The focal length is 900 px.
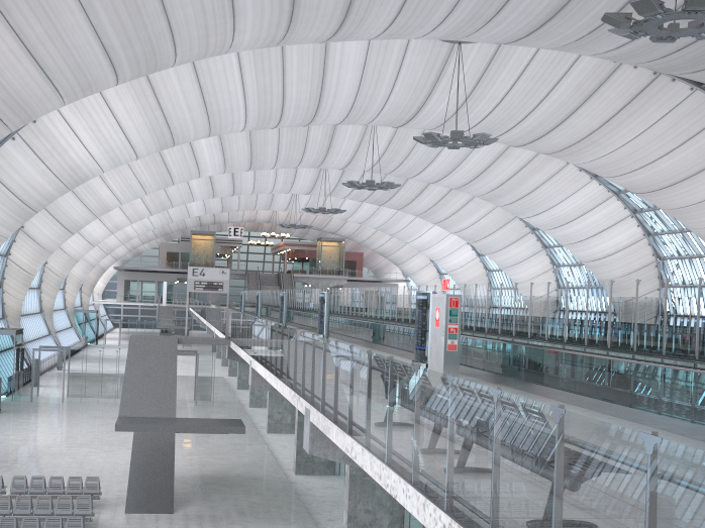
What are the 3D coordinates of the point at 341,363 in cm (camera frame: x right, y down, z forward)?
(-14, 126, 1125)

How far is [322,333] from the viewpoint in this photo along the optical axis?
33.6 metres

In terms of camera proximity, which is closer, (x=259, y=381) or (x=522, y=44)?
(x=259, y=381)

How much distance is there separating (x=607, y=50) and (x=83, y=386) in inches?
1306

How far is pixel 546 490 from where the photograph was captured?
202 inches

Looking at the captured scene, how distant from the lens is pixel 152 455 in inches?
1151

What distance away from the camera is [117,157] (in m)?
47.2

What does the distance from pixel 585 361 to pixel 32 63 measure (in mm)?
19777

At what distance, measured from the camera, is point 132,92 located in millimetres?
42706

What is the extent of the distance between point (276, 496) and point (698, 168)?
1309 inches

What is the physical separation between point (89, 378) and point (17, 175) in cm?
1321

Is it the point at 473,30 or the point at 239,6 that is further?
the point at 473,30

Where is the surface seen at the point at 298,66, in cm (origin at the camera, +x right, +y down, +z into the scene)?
(-267, -971, 4421)

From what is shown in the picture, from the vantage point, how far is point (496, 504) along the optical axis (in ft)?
19.3

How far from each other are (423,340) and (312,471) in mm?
15078

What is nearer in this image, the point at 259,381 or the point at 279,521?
the point at 259,381

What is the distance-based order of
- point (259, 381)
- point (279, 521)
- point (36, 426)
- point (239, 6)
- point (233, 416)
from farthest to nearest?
point (233, 416), point (36, 426), point (239, 6), point (279, 521), point (259, 381)

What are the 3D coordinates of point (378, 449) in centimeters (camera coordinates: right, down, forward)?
(26, 190, 914)

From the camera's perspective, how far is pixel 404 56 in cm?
4459

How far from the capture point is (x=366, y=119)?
51.4m

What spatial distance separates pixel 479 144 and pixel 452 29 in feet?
31.5

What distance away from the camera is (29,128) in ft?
137

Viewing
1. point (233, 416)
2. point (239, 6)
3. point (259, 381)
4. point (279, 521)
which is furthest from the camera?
point (233, 416)
